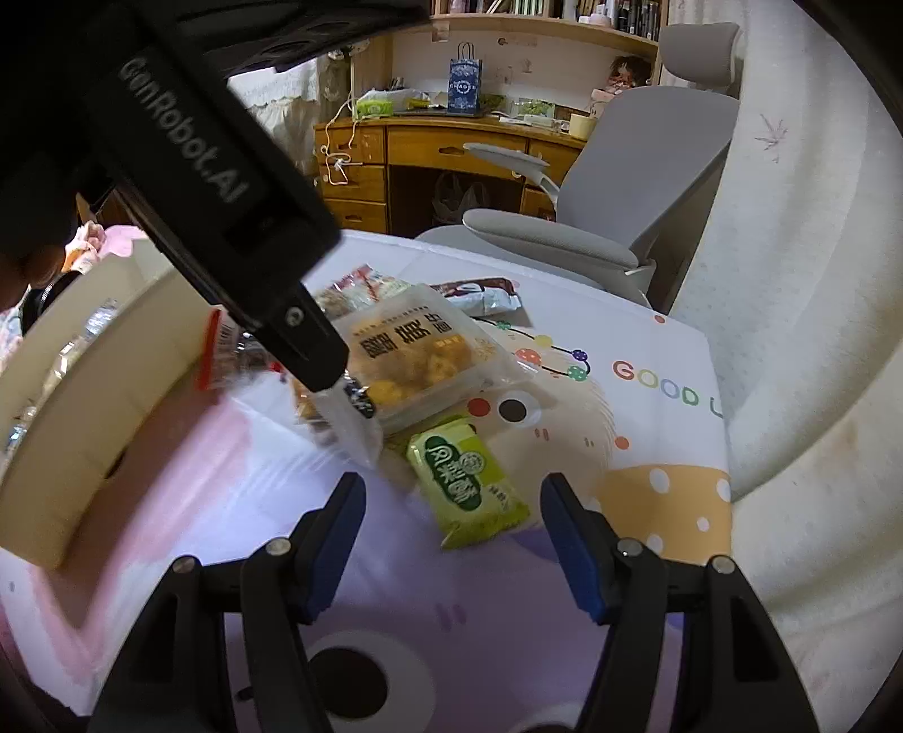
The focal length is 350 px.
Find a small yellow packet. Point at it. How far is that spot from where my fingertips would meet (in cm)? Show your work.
Where the fingertips would meet: at (456, 483), depth ≈ 12.9 cm
Small yellow packet: at (472, 497), depth ≈ 16.1 cm
Ahead = object depth - fingertip depth = 16.1 - 12.9 = 3.2 cm
Right of the fingertips ≈ 0.8 cm
Down from the fingertips ≈ 1.6 cm
Total distance = √(ahead² + right² + down²) = √(3.2² + 0.8² + 1.6²) = 3.7 cm
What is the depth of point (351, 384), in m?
0.174
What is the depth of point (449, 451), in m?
0.178
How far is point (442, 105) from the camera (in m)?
1.106
